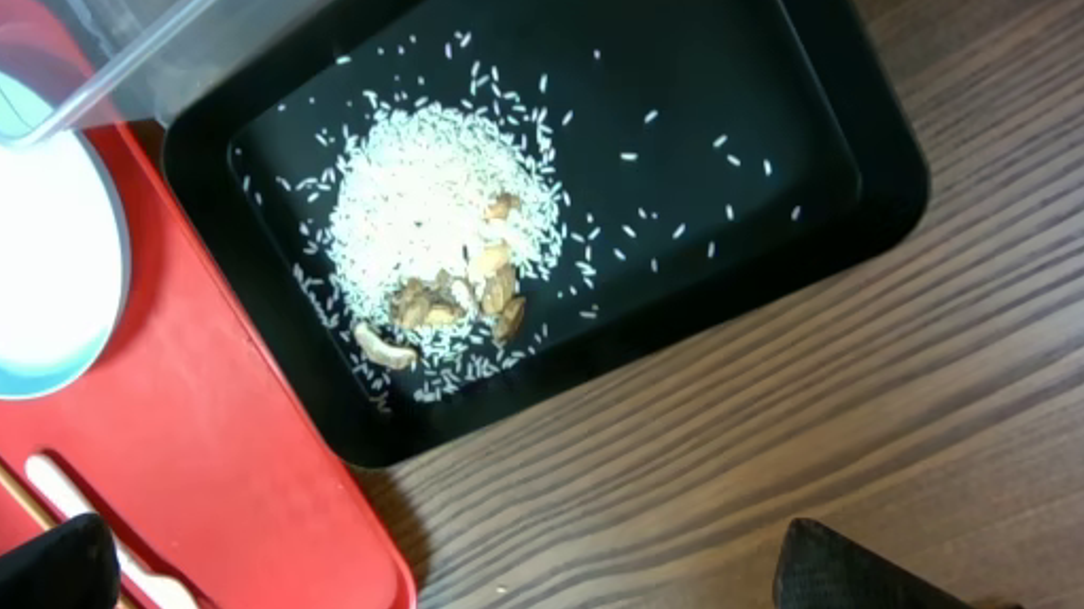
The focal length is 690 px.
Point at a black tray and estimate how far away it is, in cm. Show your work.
Position in the image: (709, 5)
Edge pixels: (227, 277), (850, 6)
Apparent span = √((850 − 227)² + (277 − 6)²) = 679 px
Physical span ≈ 27.7 cm
Depth = focal length × physical span ÷ apparent span = 690 × 27.7 ÷ 679 = 28.1 cm
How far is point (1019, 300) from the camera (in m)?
0.278
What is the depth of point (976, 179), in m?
0.270
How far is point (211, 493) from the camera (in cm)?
40.0
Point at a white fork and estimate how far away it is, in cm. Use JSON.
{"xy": [166, 593], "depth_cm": 42.3}
